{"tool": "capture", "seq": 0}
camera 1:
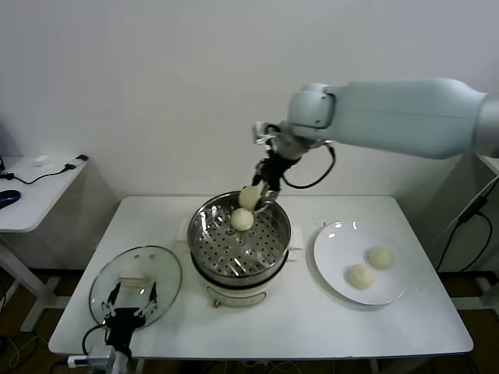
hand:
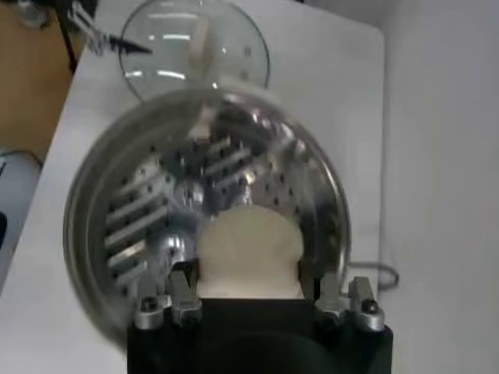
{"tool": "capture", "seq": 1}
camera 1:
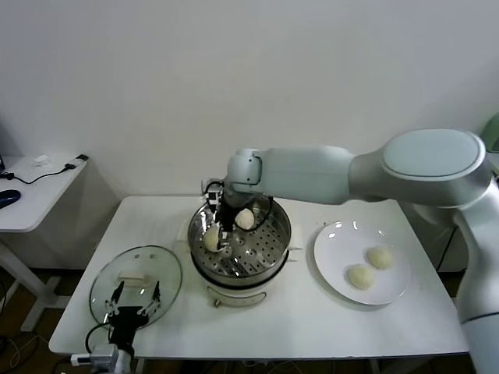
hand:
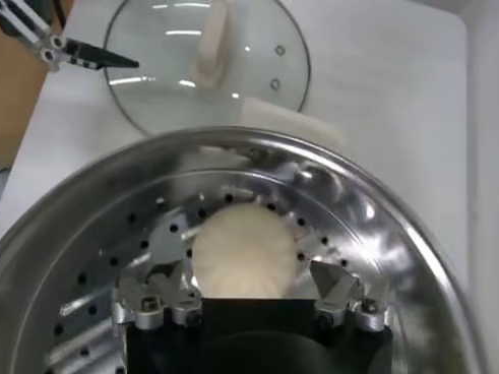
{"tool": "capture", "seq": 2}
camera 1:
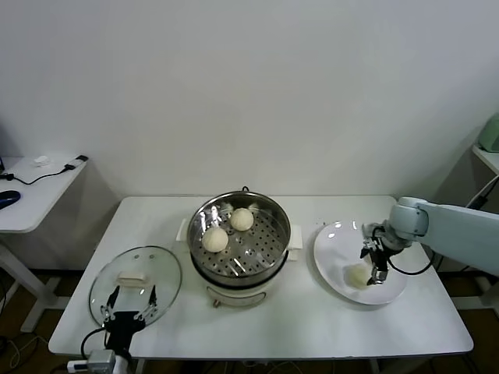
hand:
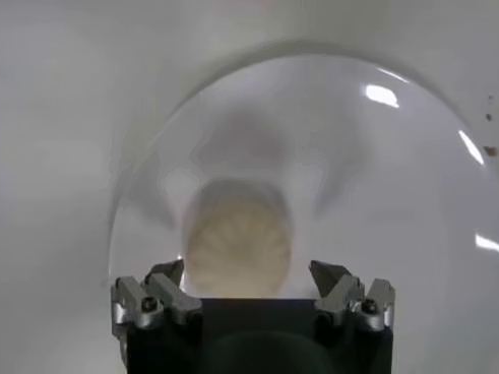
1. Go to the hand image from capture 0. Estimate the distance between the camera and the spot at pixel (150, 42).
Its depth is about 63.0 cm.
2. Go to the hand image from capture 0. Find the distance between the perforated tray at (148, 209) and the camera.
Its depth is about 39.3 cm.
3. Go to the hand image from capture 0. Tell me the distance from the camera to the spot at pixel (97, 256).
About 35.6 cm.
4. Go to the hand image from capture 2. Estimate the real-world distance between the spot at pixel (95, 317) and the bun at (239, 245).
Looks like 13.0 cm.
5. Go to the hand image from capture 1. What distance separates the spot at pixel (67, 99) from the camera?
That's 42.5 cm.
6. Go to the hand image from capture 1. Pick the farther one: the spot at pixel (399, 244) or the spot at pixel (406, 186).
The spot at pixel (406, 186), by depth.
